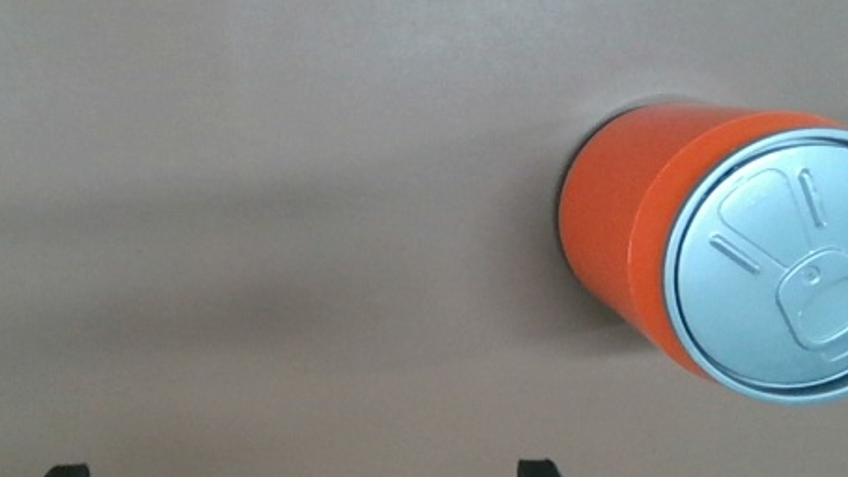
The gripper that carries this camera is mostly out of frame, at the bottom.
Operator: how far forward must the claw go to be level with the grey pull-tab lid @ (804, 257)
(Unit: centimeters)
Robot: It's 25.1 centimeters.
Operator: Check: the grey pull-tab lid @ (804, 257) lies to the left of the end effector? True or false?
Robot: False
